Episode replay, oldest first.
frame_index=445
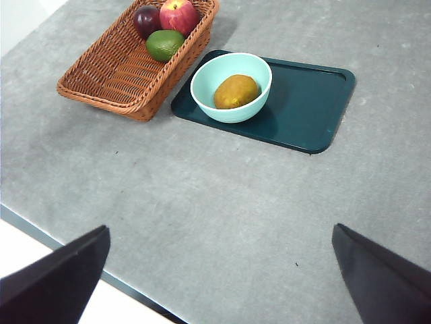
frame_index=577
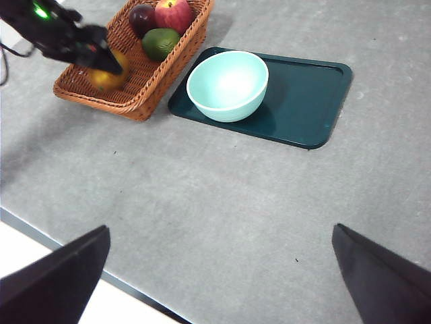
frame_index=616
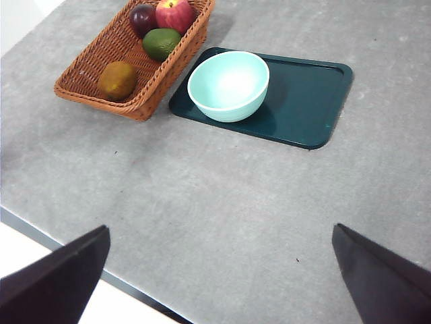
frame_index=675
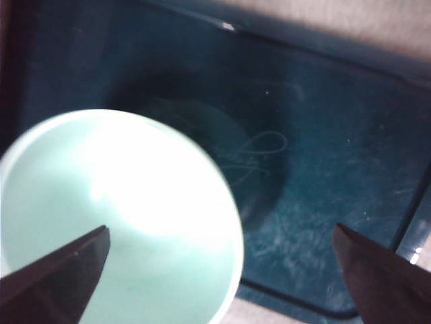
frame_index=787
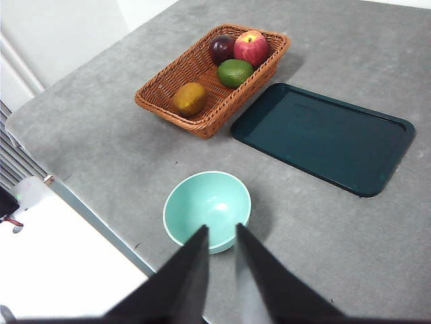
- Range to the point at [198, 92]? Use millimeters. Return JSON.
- {"result_mm": 564}
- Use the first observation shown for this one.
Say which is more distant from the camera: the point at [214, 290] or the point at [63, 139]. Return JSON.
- {"result": "point at [63, 139]"}
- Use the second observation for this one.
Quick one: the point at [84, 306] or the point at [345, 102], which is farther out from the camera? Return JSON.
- {"result": "point at [345, 102]"}
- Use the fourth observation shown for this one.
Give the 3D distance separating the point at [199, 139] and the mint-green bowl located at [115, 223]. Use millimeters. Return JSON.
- {"result_mm": 78}
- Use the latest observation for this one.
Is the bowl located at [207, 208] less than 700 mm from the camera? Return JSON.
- {"result": true}
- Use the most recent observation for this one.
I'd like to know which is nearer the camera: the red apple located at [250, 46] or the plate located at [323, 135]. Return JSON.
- {"result": "plate"}
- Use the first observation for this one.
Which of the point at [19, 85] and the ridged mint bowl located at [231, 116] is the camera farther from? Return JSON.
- {"result": "point at [19, 85]"}
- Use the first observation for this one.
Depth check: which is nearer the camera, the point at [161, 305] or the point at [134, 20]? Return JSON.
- {"result": "point at [161, 305]"}
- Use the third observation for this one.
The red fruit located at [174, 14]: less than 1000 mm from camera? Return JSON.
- {"result": true}
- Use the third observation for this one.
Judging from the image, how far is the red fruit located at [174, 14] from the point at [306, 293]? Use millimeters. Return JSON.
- {"result_mm": 482}
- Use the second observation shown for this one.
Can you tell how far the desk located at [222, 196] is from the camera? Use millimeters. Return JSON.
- {"result_mm": 405}
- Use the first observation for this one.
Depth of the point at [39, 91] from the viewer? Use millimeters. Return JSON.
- {"result_mm": 622}
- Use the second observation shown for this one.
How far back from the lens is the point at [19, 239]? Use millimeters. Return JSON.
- {"result_mm": 443}
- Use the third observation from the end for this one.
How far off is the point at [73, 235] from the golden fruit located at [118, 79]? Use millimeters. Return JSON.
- {"result_mm": 252}
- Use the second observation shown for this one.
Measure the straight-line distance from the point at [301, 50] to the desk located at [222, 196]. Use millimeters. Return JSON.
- {"result_mm": 295}
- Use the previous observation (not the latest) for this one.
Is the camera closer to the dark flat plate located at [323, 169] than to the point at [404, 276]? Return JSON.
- {"result": false}
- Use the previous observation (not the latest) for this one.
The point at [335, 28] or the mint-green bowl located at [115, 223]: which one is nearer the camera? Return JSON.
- {"result": "point at [335, 28]"}
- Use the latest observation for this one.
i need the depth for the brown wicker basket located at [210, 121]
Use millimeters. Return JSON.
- {"result_mm": 500}
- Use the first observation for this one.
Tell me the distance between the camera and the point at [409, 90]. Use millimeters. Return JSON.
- {"result_mm": 438}
